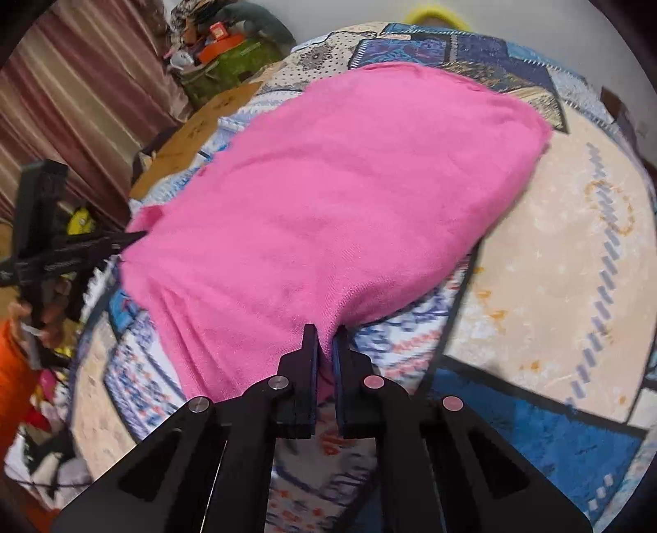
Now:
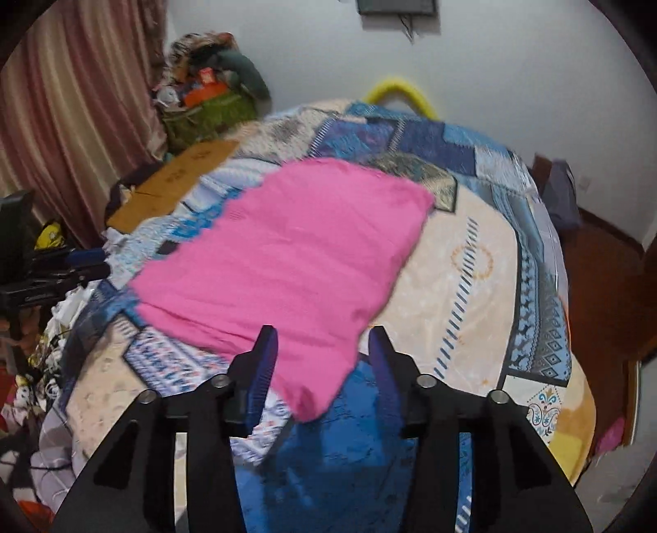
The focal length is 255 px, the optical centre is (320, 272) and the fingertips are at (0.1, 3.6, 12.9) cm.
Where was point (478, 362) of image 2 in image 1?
[624, 371]
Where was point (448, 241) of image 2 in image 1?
[575, 172]
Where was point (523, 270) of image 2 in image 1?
out of view
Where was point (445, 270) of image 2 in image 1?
[584, 217]
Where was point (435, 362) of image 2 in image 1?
[576, 372]
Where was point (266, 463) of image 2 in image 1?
out of view
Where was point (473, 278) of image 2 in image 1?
[618, 233]
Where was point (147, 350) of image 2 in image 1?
[124, 374]
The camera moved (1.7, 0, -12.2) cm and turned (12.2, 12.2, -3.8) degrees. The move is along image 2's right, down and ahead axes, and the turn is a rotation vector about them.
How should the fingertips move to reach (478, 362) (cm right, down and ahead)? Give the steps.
Match in image 1: (624, 371)
Lens distortion: too large to triangulate
Depth ≈ 20.0 cm
Right of the camera ≈ 15.3 cm
Down from the camera ≈ 8.8 cm
From the fingertips = (right, down, depth) − fingertips = (15.3, 8.8, 20.0) − (0.1, 3.6, 12.9) = (15.2, 5.2, 7.1) cm
Would the fingertips close on that exact spot? no
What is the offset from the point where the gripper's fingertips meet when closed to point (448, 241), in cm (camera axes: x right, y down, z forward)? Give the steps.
Match in image 1: (575, 172)
Lens distortion: too large to triangulate
Depth ≈ 27.9 cm
Right of the camera ≈ 15.4 cm
Down from the camera ≈ -3.7 cm
From the fingertips = (right, down, depth) − fingertips = (15.4, -3.7, 27.9) − (0.1, 3.6, 12.9) = (15.3, -7.3, 15.0) cm
Would the fingertips close on that exact spot? no
